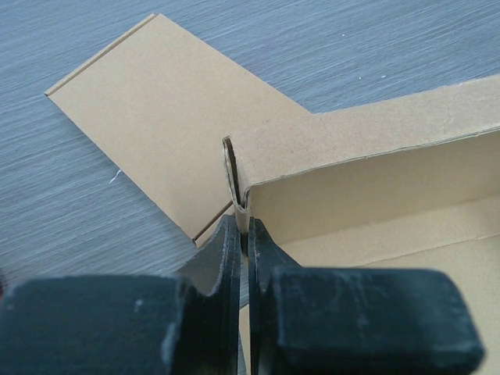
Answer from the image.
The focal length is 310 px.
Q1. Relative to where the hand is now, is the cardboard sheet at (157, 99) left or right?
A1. Left.

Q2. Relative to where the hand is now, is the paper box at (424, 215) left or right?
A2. Right.

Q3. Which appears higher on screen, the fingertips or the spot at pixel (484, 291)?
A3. The fingertips.

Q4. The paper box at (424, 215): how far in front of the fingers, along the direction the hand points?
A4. 1.8 inches.

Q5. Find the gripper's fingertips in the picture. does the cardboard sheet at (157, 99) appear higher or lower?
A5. Higher.

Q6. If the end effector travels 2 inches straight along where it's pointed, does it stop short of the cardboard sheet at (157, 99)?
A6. Yes.

